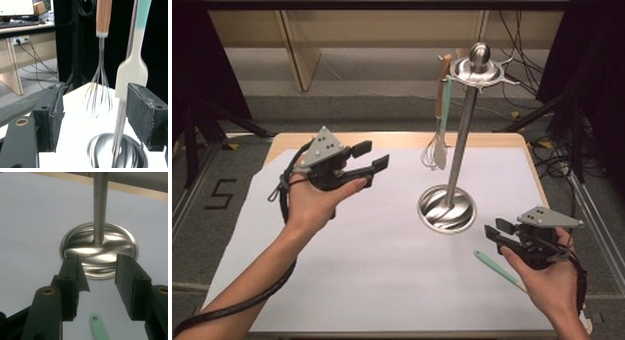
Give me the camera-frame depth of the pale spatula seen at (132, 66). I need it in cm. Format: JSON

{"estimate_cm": 19.9}

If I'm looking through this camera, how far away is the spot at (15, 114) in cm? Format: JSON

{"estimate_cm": 144.1}

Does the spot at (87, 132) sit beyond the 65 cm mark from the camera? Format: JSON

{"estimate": false}

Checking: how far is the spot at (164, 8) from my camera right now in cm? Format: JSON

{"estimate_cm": 94.5}

